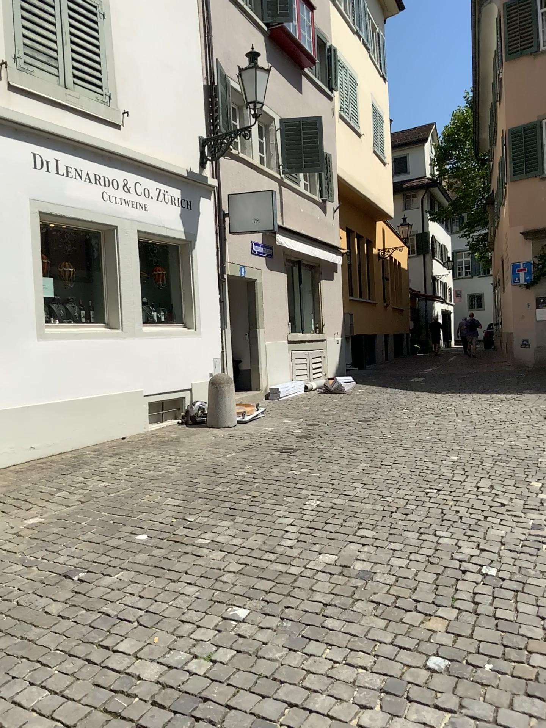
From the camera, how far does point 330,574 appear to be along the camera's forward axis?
3320mm

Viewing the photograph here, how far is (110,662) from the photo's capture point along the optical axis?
99.2 inches

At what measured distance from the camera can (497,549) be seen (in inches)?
143

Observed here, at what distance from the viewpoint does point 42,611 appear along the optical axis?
118 inches

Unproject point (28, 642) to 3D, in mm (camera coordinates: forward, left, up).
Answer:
(2707, 1097, -1254)

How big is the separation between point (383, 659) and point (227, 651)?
0.66 meters

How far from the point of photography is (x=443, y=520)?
163 inches

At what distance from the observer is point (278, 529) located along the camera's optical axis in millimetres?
4098

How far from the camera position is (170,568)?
136 inches

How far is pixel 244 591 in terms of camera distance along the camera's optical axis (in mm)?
3133

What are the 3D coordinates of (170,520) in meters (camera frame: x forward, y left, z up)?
(4.37, 0.75, -1.14)

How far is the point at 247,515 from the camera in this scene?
14.6ft

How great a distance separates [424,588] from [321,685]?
3.21 feet

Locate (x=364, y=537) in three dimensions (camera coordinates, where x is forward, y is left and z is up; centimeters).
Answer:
(386, -57, -112)
